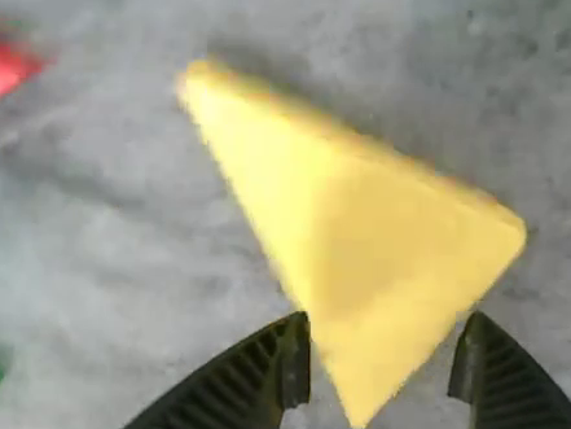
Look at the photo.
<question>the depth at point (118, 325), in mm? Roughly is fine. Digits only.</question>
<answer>155</answer>
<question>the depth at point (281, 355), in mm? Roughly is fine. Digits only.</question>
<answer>112</answer>
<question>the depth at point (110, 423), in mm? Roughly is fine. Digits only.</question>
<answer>178</answer>
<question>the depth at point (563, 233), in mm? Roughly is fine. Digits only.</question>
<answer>117</answer>
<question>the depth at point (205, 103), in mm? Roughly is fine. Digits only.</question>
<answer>108</answer>
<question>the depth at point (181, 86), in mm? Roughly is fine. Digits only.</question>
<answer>114</answer>
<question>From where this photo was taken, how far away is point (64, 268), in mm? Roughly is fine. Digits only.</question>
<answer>146</answer>
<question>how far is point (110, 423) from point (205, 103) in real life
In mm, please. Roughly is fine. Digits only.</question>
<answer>114</answer>
